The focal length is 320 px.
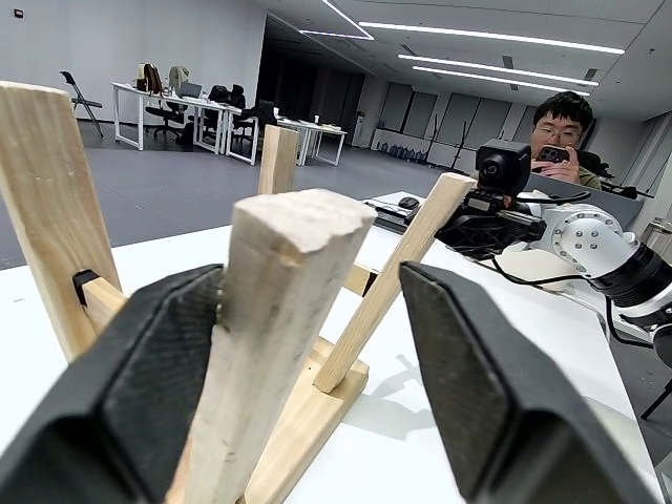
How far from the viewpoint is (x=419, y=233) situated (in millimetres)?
224

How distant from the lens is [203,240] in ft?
1.748

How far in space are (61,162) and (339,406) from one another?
0.258 meters

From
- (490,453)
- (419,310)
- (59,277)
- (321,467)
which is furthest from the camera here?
(321,467)

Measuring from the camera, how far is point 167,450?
7.1 centimetres

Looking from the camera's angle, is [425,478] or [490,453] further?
[425,478]

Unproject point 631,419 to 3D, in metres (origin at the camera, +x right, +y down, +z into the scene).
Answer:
(0.361, 0.189, 0.375)

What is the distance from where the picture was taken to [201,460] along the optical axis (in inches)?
5.97

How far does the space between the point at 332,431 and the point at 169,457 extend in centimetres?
23.2

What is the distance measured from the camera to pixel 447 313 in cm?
7.1

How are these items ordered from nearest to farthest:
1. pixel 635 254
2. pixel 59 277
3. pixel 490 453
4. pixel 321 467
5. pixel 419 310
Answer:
1. pixel 490 453
2. pixel 419 310
3. pixel 59 277
4. pixel 321 467
5. pixel 635 254

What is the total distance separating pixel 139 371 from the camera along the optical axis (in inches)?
2.41

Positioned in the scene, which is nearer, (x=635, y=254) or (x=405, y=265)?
(x=405, y=265)

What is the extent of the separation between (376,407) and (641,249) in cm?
31.7

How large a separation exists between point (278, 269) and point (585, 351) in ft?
2.051

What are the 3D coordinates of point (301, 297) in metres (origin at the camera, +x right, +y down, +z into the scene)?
(-0.008, 0.010, 0.090)

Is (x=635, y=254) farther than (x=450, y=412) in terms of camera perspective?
Yes

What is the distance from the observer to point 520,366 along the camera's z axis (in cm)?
5.9

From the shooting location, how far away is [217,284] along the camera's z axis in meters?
0.096

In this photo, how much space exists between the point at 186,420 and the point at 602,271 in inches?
16.15

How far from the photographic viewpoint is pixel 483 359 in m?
0.061

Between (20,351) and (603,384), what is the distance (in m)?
0.678

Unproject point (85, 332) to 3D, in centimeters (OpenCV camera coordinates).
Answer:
(-13.0, 3.9, 17.1)
